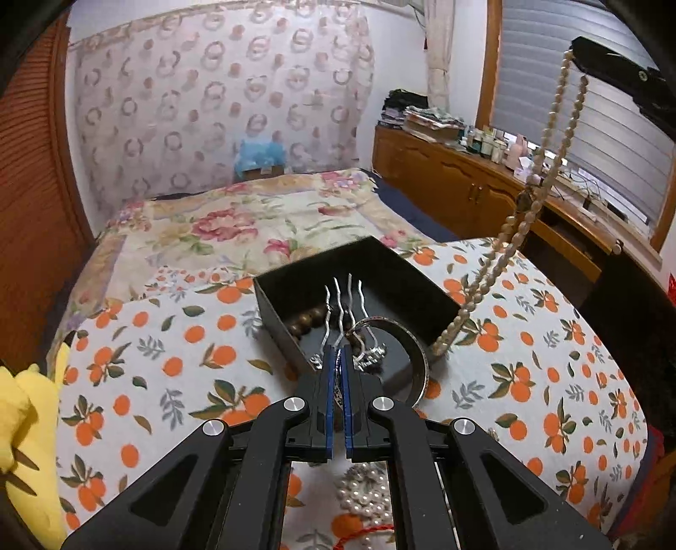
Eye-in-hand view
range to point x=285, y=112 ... 1.6 m
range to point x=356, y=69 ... 1.5 m
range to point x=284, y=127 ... 1.7 m
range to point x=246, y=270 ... 0.7 m
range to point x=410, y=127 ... 1.6 m
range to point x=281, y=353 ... 0.2 m
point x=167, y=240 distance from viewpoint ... 0.8 m
